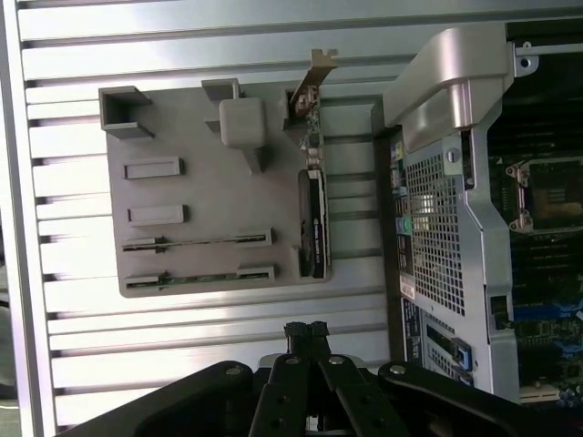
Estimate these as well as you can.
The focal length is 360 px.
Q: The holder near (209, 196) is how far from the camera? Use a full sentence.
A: The image puts the holder near (209, 196) at a depth of 0.358 m.
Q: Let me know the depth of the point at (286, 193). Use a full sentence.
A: Measured from the camera, the point at (286, 193) is 0.360 m away.
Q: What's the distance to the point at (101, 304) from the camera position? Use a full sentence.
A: The distance from the camera to the point at (101, 304) is 0.368 m.
